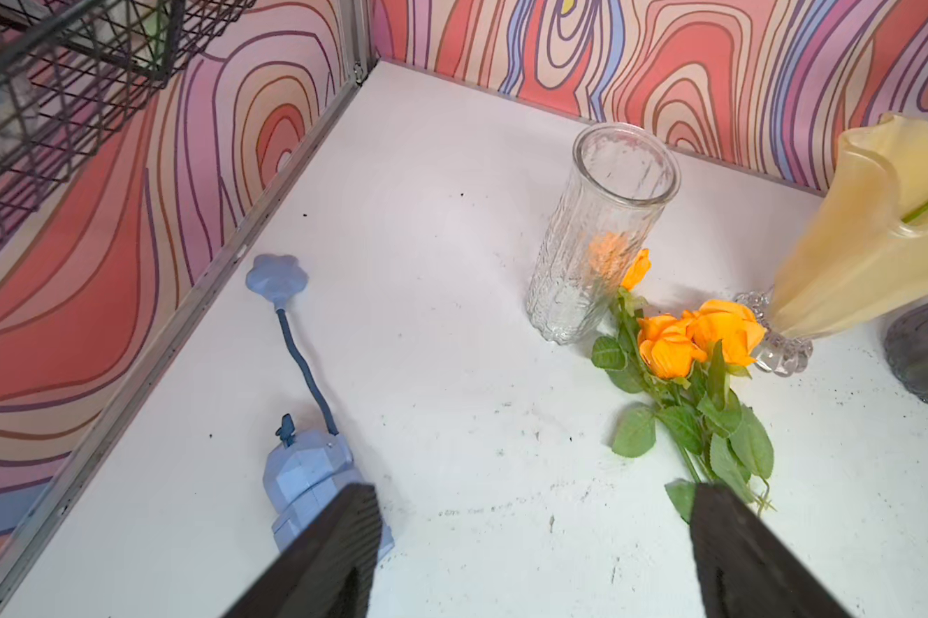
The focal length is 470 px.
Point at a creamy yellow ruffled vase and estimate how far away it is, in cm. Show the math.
Pixel: (866, 262)
Edges: (839, 139), (904, 304)
Span in pixels = √((904 − 839)² + (304 − 139)²) = 177 px
True span ≈ 12.6 cm
Distance = focal length × true span ÷ span in pixels = 470 × 12.6 ÷ 177 = 33.5 cm
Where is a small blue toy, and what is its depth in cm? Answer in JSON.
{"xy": [307, 472], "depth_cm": 30.5}
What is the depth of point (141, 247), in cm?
39.1
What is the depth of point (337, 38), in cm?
62.6
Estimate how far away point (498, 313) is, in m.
0.460
